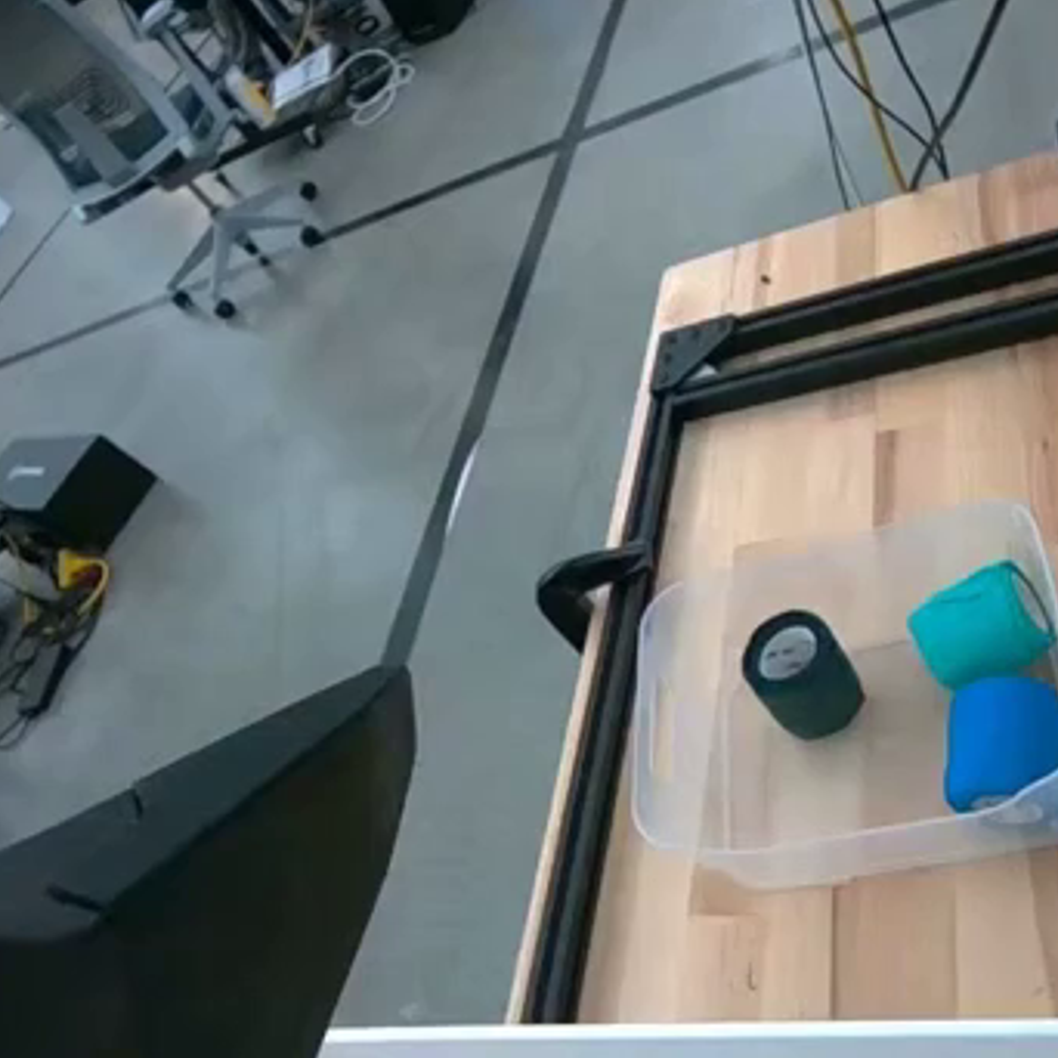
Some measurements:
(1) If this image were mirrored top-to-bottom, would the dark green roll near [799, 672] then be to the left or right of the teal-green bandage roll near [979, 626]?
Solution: Left.
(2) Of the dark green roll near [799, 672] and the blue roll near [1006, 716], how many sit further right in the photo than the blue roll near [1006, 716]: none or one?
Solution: None.
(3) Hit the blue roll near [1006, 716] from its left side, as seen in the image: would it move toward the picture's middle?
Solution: No.
